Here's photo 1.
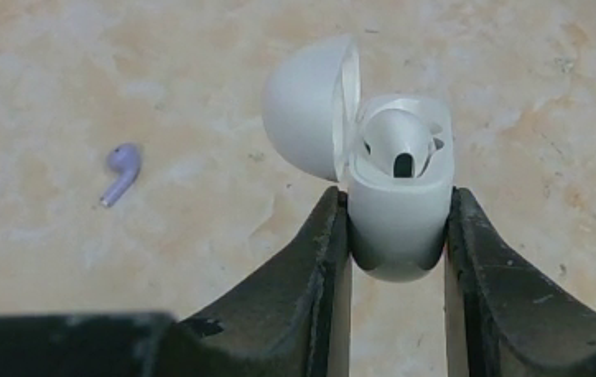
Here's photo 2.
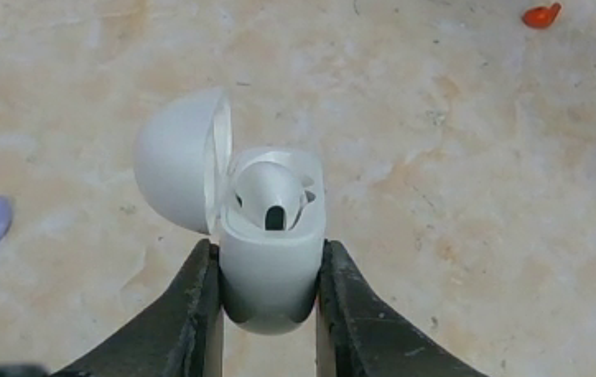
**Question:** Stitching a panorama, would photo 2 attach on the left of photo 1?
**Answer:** No.

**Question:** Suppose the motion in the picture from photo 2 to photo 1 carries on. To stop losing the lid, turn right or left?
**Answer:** Right.

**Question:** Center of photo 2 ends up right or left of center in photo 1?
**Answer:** Right.

